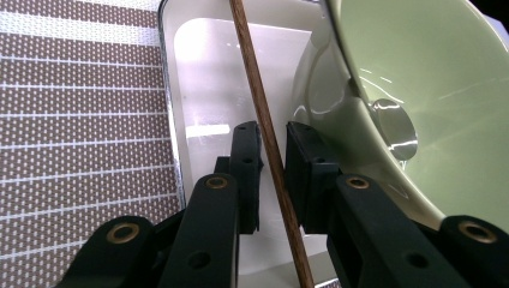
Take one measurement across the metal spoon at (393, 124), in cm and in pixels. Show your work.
Physical size ≈ 3.8 cm
Opposite edges: (381, 98), (410, 158)
Apparent size = sqrt((410 - 381)^2 + (158 - 98)^2) = 67 px
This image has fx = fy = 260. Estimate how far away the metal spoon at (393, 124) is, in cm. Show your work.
Depth = focal length * physical size / apparent size = 260 * 3.8 / 67 = 14.7 cm
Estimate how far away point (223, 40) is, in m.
0.144
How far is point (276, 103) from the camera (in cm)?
14.3
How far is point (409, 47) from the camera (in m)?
0.143
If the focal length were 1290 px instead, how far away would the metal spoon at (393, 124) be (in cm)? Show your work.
Depth = focal length * physical size / apparent size = 1290 * 3.8 / 67 = 73.2 cm
